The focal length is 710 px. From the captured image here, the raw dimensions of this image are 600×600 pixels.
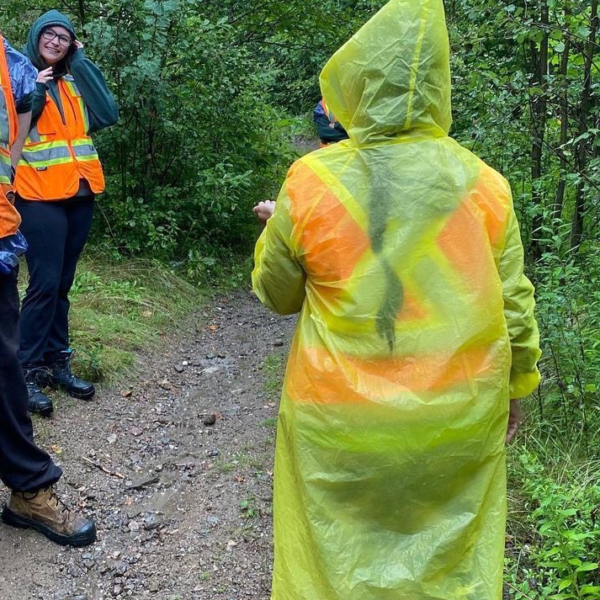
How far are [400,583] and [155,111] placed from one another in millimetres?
5734

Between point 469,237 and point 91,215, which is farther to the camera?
point 91,215

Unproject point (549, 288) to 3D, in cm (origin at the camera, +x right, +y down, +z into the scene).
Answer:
(136, -6, 385)

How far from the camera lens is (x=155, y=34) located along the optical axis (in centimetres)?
598

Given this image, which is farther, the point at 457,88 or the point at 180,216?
the point at 180,216

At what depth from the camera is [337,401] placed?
5.74 ft

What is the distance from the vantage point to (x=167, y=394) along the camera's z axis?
4.82 m

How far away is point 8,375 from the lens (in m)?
2.80

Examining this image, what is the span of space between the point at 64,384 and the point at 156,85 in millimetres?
2950

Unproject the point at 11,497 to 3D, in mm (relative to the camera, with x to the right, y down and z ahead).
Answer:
(-1291, 885, 3123)

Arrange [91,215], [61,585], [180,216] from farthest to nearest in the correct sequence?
[180,216] → [91,215] → [61,585]

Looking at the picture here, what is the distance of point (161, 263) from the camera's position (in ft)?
22.2

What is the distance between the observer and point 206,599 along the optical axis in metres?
2.79

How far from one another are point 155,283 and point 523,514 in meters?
4.23

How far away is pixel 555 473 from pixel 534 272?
164 cm

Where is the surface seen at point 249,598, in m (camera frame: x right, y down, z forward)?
(-0.20, 1.21, 2.80)

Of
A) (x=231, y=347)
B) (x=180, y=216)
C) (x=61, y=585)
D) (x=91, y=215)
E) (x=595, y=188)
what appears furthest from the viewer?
(x=180, y=216)

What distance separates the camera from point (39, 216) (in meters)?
4.00

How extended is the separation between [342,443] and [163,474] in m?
2.26

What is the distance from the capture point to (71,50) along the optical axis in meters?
4.10

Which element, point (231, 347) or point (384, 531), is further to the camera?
point (231, 347)

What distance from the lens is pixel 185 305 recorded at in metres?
6.38

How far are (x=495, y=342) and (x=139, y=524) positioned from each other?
86.3 inches
